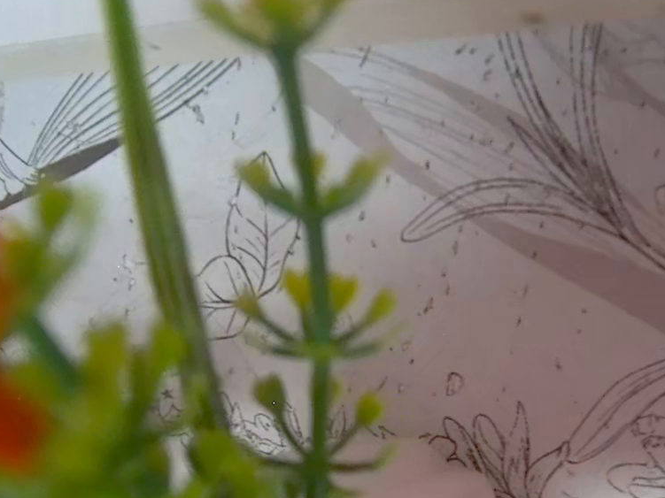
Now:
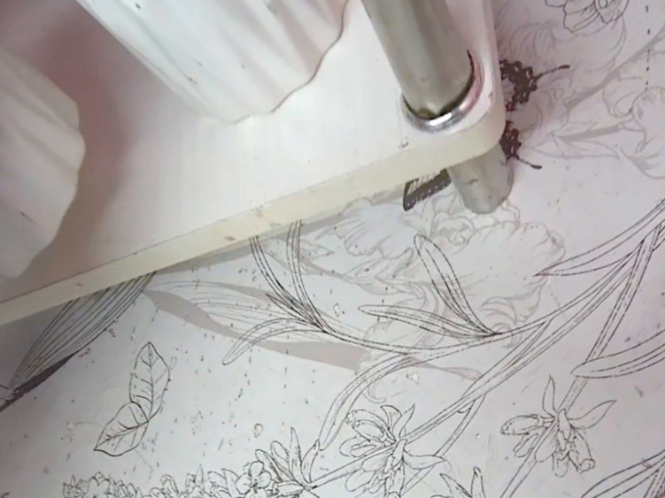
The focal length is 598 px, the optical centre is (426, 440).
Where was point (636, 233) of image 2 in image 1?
out of view
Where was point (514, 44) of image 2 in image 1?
out of view
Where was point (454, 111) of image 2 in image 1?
out of view
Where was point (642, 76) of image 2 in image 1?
out of view
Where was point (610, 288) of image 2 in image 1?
out of view
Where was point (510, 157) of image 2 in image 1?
out of view
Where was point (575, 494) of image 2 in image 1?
out of view
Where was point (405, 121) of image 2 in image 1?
out of view
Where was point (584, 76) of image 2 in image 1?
out of view
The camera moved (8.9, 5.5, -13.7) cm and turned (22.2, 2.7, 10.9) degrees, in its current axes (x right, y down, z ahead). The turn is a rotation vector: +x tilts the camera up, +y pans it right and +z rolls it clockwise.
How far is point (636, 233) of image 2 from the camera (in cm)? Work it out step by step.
Same point in image 1: out of view, so can't triangulate
Estimated depth ~ 24.8 cm
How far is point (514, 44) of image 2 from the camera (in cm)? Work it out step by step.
Same point in image 1: out of view, so can't triangulate
Estimated depth ~ 28.2 cm
